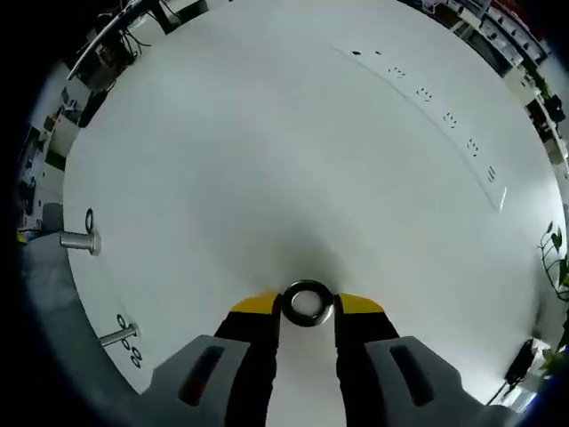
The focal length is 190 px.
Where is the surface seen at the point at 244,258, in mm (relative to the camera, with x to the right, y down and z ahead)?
(-41, 35, 139)

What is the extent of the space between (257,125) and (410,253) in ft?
0.581

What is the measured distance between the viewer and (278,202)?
0.145m

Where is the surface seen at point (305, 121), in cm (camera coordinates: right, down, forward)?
(0.7, -8.4, 15.7)

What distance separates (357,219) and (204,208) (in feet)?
0.415

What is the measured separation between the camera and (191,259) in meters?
0.139

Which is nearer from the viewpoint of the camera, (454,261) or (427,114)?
(454,261)

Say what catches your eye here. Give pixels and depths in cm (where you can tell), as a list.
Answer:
- stud [80, 240]
- metal washer [308, 303]: 12.0 cm
- white counter [293, 142]: 15.3 cm

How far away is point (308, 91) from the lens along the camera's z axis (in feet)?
0.536

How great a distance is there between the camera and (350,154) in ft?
0.494

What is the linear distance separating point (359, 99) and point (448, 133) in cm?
11.9

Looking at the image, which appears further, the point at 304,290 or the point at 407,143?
the point at 407,143

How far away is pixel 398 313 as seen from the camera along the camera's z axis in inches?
5.06

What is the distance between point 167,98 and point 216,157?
0.150 meters

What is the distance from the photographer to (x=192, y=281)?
0.136 meters

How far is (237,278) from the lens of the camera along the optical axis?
0.136 metres

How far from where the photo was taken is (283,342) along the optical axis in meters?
0.127

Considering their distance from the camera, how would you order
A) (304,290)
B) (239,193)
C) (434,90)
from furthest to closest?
(434,90) → (239,193) → (304,290)
